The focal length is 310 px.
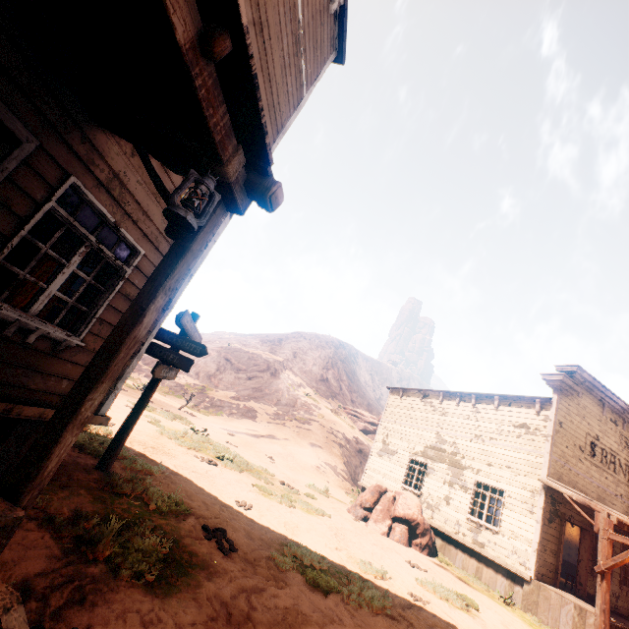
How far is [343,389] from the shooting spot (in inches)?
2242

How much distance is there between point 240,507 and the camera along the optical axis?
764 cm

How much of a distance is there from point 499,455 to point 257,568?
12.2m

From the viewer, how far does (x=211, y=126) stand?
1983 millimetres

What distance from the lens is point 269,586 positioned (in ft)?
14.6

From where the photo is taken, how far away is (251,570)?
4.66 metres

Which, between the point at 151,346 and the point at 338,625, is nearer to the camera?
the point at 338,625

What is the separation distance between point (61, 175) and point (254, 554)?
6020mm

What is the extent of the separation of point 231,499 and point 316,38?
36.6 ft

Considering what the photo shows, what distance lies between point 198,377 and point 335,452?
2200 centimetres

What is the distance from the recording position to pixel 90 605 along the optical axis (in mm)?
2766

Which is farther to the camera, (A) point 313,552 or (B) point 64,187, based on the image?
(A) point 313,552

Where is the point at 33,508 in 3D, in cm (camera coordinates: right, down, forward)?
(-326, 225, 365)

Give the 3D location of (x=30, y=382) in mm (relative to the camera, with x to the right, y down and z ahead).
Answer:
(-3307, 797, 3668)

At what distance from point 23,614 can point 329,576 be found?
6.01 m

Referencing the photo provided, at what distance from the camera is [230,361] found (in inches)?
1810

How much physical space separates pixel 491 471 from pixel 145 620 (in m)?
14.0

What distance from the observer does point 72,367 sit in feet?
13.6

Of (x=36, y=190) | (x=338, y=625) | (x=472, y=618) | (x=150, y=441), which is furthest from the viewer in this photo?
(x=150, y=441)

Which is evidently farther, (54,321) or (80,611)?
(54,321)

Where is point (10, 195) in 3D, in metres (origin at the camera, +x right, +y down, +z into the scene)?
(-2.76, -1.08, 2.86)

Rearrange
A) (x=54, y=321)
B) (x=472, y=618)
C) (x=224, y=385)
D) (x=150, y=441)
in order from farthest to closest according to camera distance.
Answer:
1. (x=224, y=385)
2. (x=150, y=441)
3. (x=472, y=618)
4. (x=54, y=321)

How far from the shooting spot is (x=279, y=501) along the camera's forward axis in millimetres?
9750
